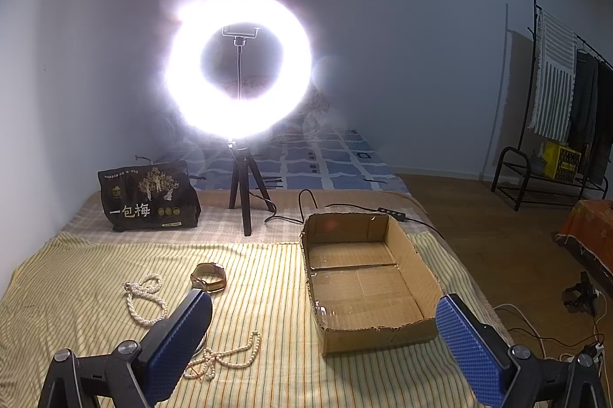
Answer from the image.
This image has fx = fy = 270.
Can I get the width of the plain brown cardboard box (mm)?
190 mm.
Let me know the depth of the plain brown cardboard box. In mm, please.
425 mm.
